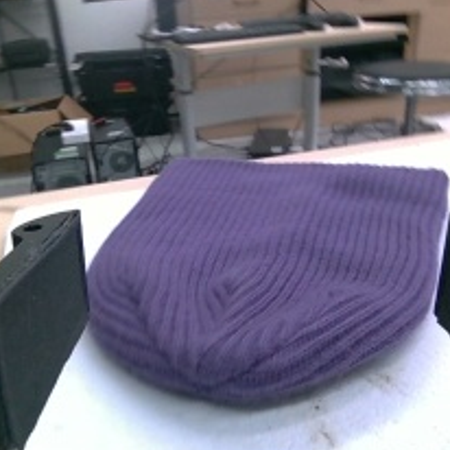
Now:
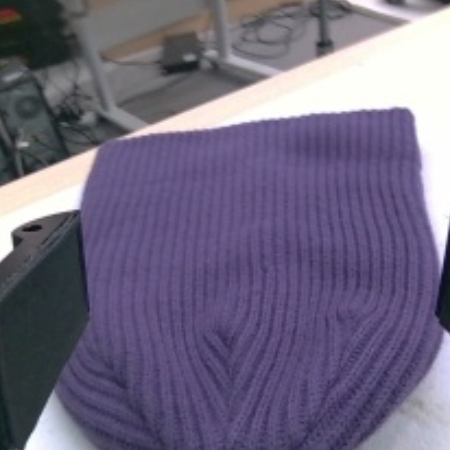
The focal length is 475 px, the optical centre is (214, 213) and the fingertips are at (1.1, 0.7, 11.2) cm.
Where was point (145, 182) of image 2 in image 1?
[199, 188]
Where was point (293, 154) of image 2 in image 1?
[332, 188]
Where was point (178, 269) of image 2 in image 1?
[207, 245]
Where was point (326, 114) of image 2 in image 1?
[369, 165]
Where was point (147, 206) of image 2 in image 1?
[196, 203]
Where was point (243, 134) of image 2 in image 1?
[293, 170]
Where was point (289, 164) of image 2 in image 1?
[325, 194]
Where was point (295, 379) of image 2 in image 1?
[277, 318]
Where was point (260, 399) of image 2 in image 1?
[243, 325]
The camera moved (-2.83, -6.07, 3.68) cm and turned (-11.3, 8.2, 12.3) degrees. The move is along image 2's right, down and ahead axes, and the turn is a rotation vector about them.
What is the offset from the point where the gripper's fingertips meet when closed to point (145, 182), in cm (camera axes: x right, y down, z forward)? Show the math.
Match in image 1: (199, 188)
Lens distortion: small
With the camera's turn undone = (199, 188) rotated by (11.3, -8.2, -12.3) degrees = (113, 103)
Parallax in y = 103 - 182 = -79 px
Pixels from centre = 103 - 213 = -110 px
Depth = (focal length * move down - pixels from centre * move ahead) / parallax = (475 * (-6.07) - (-110) * 3.68) / (-79) = (-2883.25 - (-404.8)) / (-79) = -2478.45 / (-79) = 31.4 cm
Right of the camera = (x - centre x) * depth / focal length = (145 - 214) * 31.4 / 475 = -4.6 cm
Down from the camera = (y - centre y) * depth / focal length = (182 - 213) * 31.4 / 475 = -2.0 cm
From the fingertips = (right, down, depth) - fingertips = (-4.6, -2.0, 31.4) - (1.1, 0.7, 11.2) = (-5.7, -2.7, 20.2) cm
Would closing now pinch that exact spot? no
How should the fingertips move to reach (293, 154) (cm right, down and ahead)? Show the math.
Match in image 1: (332, 188)
Lens distortion: small
With the camera's turn undone = (332, 188) rotated by (11.3, -8.2, -12.3) degrees = (247, 76)
Parallax in y = 76 - 154 = -78 px
Pixels from centre = 76 - 213 = -137 px
Depth = (focal length * move down - pixels from centre * move ahead) / parallax = (475 * (-6.07) - (-137) * 3.68) / (-78) = (-2883.25 - (-504.16)) / (-78) = -2379.09 / (-78) = 30.5 cm
Right of the camera = (x - centre x) * depth / focal length = (293 - 214) * 30.5 / 475 = 5.1 cm
Down from the camera = (y - centre y) * depth / focal length = (154 - 213) * 30.5 / 475 = -3.8 cm
From the fingertips = (right, down, depth) - fingertips = (5.1, -3.8, 30.5) - (1.1, 0.7, 11.2) = (4.0, -4.5, 19.3) cm
Would closing now pinch that exact spot? no
